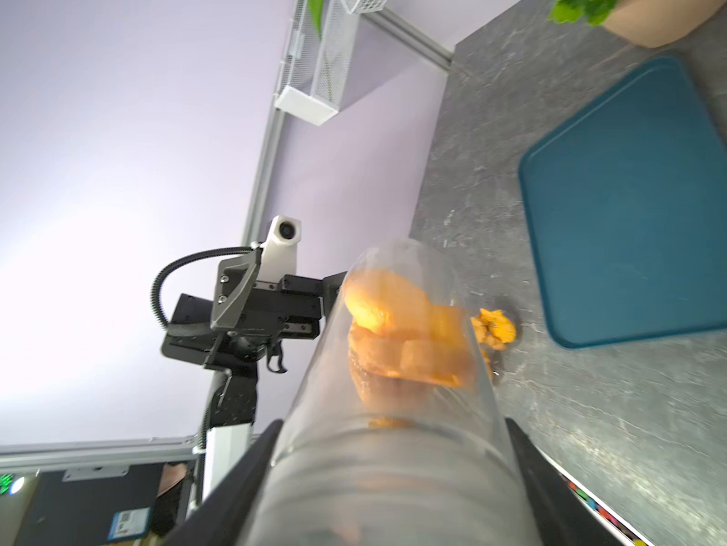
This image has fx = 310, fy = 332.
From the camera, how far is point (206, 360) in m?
That's 0.355 meters.
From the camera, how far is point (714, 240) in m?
That's 0.272 meters.
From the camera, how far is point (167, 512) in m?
That's 0.813 meters.
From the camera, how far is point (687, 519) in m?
That's 0.268 meters.
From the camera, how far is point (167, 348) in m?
That's 0.341 meters.
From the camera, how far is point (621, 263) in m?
That's 0.343 meters.
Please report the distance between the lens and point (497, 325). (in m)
0.458 meters.
